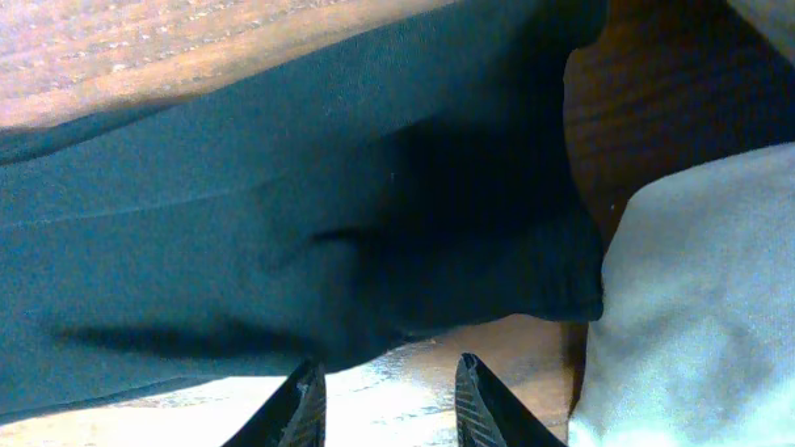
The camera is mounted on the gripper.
lateral move to align with the white cloth near (706,302): 65 mm to the right.
vertical aim offset for the white cloth near (706,302), gripper frame: 23 mm up.
